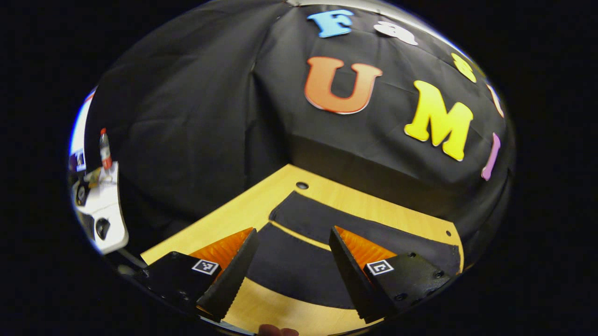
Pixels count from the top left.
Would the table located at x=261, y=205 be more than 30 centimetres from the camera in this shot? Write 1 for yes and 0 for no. 1
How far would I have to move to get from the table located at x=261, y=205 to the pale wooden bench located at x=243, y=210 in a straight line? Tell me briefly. roughly 5.9 centimetres
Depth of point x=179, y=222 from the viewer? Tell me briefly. Roughly 59.9 centimetres from the viewpoint.
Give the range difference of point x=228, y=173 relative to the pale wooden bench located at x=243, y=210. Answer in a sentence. It's 34.8 centimetres farther away.
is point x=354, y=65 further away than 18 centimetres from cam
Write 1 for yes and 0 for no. 1
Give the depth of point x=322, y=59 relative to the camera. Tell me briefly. Roughly 48.0 centimetres from the viewpoint.
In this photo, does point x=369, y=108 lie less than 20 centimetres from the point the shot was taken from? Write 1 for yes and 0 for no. 0
